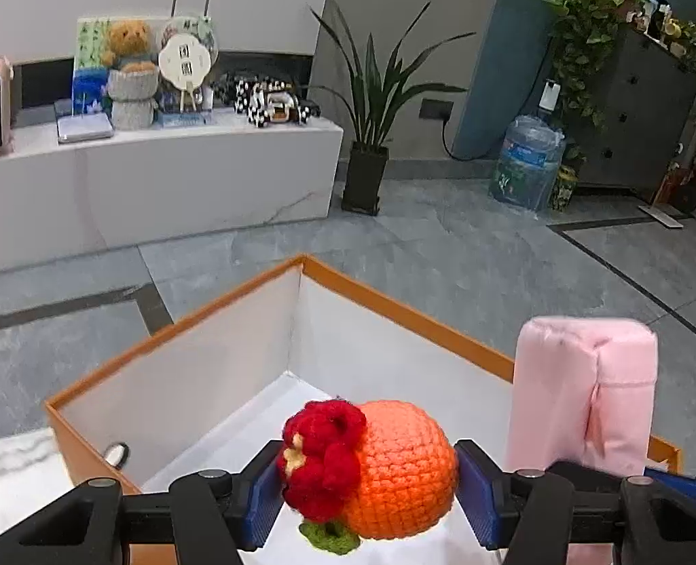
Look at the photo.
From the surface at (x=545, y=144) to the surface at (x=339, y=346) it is 6 feet.
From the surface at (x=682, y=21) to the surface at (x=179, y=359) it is 12 feet.
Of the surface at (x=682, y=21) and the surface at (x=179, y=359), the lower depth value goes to the surface at (x=179, y=359).
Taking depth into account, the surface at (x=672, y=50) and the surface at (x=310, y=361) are 10 feet apart.
